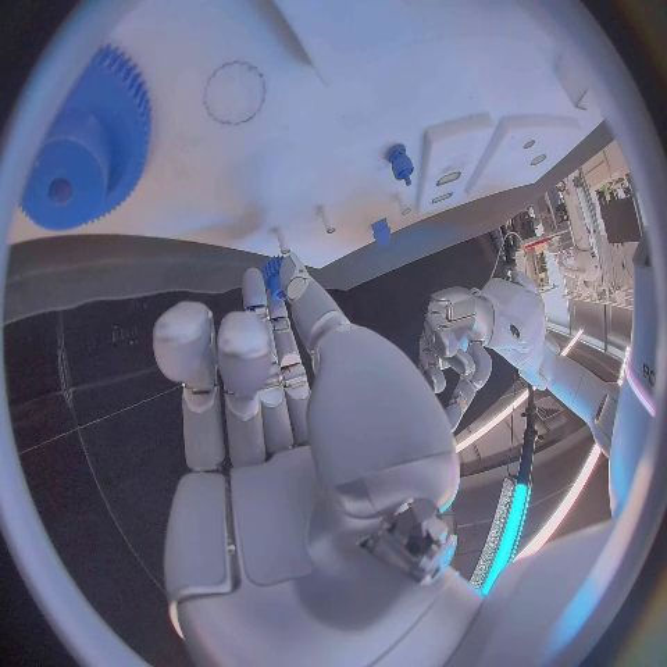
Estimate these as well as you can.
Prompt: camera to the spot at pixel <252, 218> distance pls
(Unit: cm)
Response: ~13.7 centimeters

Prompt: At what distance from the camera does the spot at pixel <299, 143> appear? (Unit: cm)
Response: ~8.6 centimeters

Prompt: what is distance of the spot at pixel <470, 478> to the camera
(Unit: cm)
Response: ~199.8 centimeters

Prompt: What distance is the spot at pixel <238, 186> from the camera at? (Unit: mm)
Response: ~98 millimeters

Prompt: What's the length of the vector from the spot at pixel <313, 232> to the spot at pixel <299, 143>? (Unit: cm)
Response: ~12.0 centimeters

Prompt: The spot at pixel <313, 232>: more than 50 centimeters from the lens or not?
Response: nope

